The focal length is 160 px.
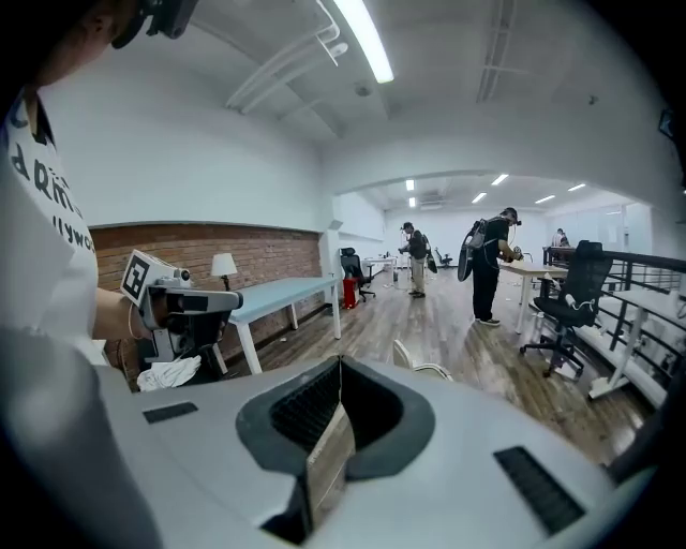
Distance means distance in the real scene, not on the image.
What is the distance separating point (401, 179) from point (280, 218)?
193.8cm

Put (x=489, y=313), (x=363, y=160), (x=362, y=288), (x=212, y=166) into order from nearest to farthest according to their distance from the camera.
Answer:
(x=212, y=166)
(x=489, y=313)
(x=363, y=160)
(x=362, y=288)

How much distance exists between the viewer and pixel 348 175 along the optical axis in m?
2.511

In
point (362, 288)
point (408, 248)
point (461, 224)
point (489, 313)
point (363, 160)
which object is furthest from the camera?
point (461, 224)

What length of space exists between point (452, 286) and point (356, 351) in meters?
3.359

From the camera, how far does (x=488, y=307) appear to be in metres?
1.641

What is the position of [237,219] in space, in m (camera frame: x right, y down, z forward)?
(-1.019, -0.582, 1.391)

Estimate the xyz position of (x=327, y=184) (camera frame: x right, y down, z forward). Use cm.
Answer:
(-24.3, -169.5, 270.2)

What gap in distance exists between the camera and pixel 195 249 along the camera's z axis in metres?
1.135

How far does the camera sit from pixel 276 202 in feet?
5.984

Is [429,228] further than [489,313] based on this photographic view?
Yes

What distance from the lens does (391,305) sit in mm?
2889

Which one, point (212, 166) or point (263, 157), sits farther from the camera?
point (263, 157)

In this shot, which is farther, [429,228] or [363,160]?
[429,228]

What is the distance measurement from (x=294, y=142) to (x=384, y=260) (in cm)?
341.3

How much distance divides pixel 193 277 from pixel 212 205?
65.8cm

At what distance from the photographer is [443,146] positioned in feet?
5.923

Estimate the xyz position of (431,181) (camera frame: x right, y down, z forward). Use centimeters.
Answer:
(307.9, -328.5, 462.2)

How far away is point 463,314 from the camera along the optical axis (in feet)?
6.819

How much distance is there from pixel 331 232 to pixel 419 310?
6.751ft

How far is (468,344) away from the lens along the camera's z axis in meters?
1.388

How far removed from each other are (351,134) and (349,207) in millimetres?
1684

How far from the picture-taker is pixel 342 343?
1.797m
